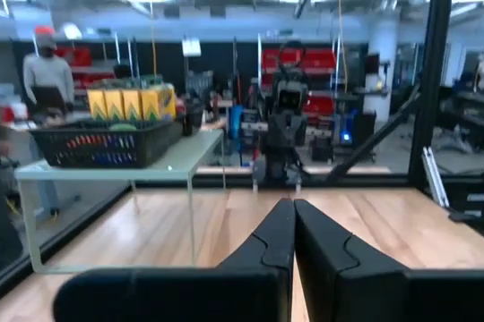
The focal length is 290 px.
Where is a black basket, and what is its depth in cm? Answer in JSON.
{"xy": [79, 144], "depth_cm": 36.5}
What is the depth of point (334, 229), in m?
0.078
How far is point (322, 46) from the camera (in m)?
4.024
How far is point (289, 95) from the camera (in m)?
0.565
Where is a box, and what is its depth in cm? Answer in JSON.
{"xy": [97, 101], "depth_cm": 47.2}
